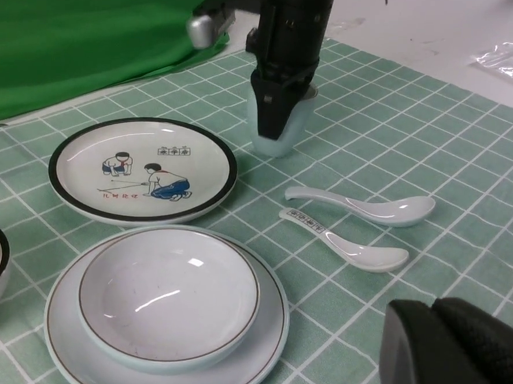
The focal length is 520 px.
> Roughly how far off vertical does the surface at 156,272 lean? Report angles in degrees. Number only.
39
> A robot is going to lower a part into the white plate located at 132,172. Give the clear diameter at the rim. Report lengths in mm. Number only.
177
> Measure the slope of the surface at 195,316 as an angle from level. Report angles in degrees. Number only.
15
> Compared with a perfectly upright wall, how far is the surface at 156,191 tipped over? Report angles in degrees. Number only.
89
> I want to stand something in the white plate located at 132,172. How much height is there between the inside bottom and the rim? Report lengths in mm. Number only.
18
